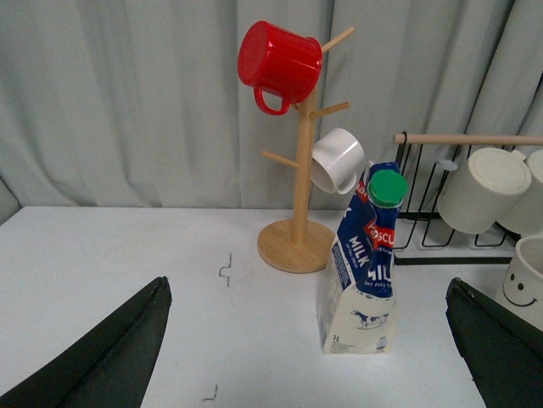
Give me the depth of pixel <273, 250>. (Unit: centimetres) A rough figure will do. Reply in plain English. 52 cm or so.
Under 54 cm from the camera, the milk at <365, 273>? Yes
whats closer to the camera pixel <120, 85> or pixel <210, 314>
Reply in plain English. Pixel <210, 314> sits closer.
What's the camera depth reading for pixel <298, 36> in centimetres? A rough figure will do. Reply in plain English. I'd say 37 cm.
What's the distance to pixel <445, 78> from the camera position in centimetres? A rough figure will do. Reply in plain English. That's 48 cm.
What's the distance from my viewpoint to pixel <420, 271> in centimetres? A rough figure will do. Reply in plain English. Roughly 50 cm.
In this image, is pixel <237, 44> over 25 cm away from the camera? Yes
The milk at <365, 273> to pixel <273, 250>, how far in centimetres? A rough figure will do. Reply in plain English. approx 22 cm
